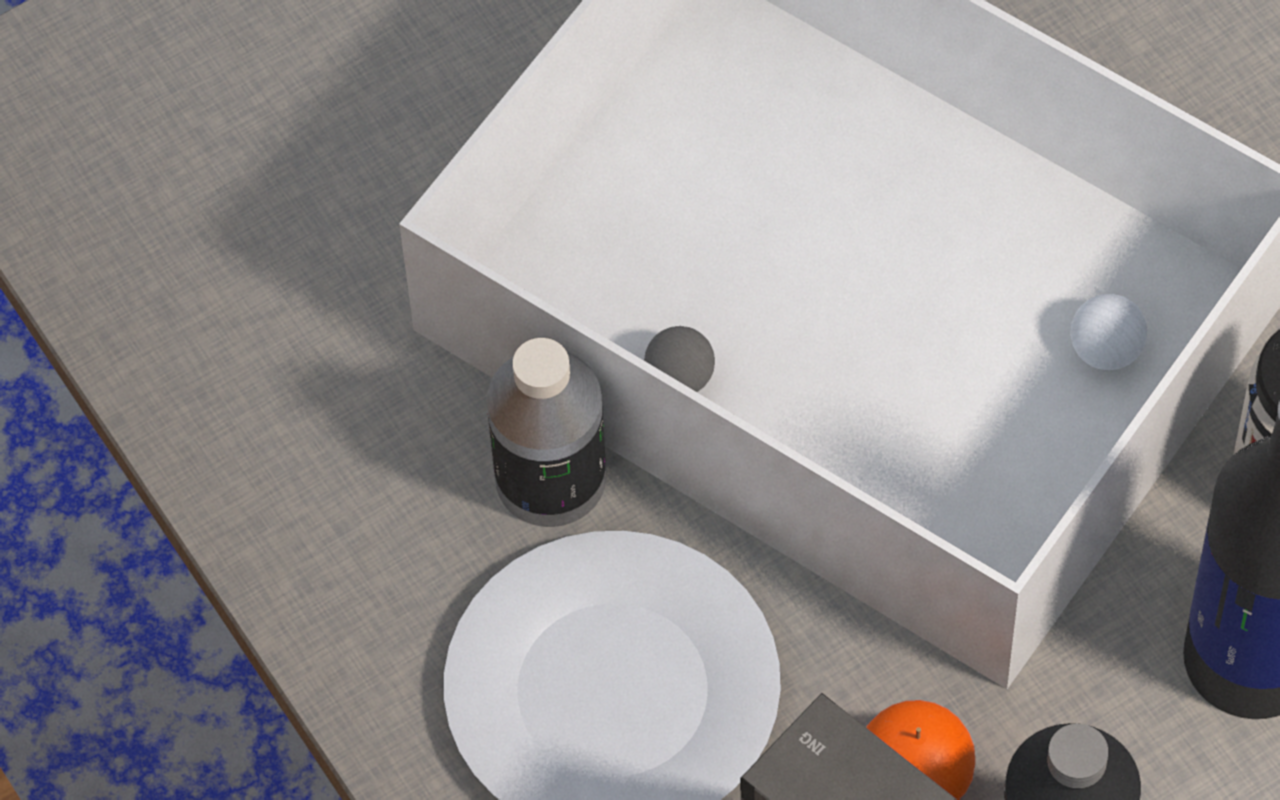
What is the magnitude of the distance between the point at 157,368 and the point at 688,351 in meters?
0.305

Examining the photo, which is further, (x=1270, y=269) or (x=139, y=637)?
(x=139, y=637)

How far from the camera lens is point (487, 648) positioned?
8.200ft

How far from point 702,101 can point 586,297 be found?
0.147 metres

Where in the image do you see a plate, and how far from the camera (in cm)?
(612,674), 249.8 cm

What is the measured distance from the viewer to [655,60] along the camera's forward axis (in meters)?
2.685

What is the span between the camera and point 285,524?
8.367 ft

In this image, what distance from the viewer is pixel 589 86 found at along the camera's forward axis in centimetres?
263.5

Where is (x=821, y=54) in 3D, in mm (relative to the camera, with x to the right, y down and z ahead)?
(106, -203, 2685)

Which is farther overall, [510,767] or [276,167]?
[276,167]

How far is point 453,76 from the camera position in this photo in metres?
2.687

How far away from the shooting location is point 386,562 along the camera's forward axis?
2538 mm

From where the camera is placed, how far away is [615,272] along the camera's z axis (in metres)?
2.618

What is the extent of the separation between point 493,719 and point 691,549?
14.7 cm

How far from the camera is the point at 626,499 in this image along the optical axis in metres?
2.553

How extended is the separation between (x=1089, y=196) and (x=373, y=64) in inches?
16.81

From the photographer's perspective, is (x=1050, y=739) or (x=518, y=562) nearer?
(x=1050, y=739)

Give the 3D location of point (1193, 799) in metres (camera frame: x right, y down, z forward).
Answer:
(0.298, 0.215, 2.460)
